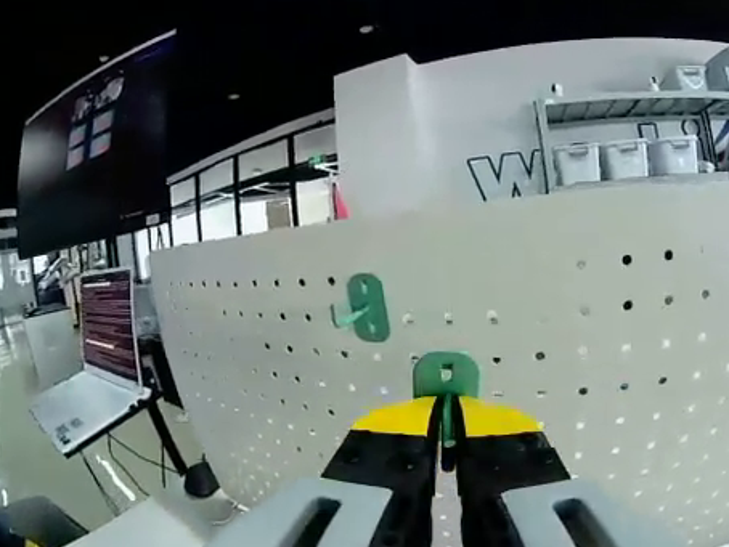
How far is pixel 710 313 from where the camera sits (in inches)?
4.51

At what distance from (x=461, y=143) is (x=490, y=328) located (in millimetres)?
2635

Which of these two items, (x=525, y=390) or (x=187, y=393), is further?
(x=187, y=393)

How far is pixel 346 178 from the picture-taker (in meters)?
2.787

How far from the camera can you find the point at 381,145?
8.530ft

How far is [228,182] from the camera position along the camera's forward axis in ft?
14.977

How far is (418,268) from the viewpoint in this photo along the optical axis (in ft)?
0.636

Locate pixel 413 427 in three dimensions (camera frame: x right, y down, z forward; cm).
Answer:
(1.2, 4.4, 8.8)

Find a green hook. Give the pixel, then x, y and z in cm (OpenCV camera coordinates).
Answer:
[445, 380], at (2.9, 4.1, 12.1)

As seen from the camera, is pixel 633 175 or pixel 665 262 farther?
pixel 633 175

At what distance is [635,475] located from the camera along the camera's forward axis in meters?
0.147

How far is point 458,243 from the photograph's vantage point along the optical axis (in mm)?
180

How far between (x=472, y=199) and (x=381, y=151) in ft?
2.730

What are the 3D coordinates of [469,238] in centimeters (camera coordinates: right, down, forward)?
(5.6, -1.9, 17.7)

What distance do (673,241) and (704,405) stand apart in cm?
11.5

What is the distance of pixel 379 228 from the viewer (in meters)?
0.201

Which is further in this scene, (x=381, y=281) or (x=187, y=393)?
(x=187, y=393)

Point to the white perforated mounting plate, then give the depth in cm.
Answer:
[662,326], 13.1 cm

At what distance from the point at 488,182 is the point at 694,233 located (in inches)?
100.15
